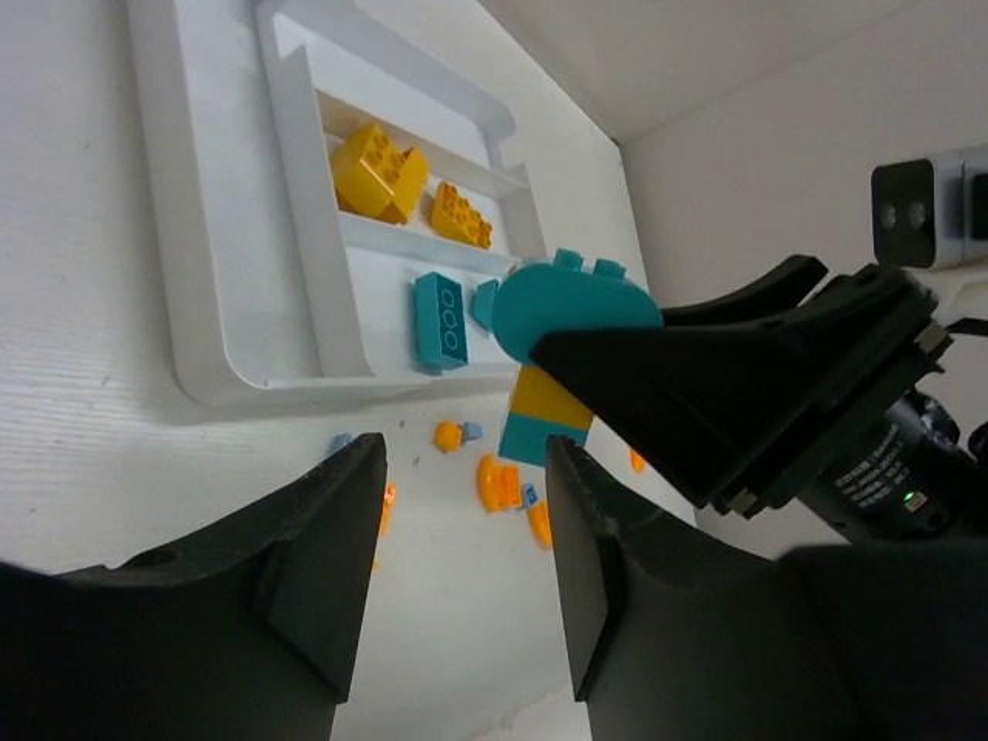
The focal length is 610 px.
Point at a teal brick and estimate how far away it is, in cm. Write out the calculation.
Position in the image: (440, 320)
Endpoints: (433, 272), (443, 371)
Size in the image = √((443 − 433)² + (371 − 272)²) = 100 px
Physical size ≈ 7.0 cm
Depth = focal length × physical size ÷ size in the image = 610 × 7.0 ÷ 100 = 42.7 cm
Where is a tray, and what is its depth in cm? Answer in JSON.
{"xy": [170, 186], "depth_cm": 28.1}
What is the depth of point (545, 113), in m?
0.74
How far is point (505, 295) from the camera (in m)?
0.22
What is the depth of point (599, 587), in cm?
8.4
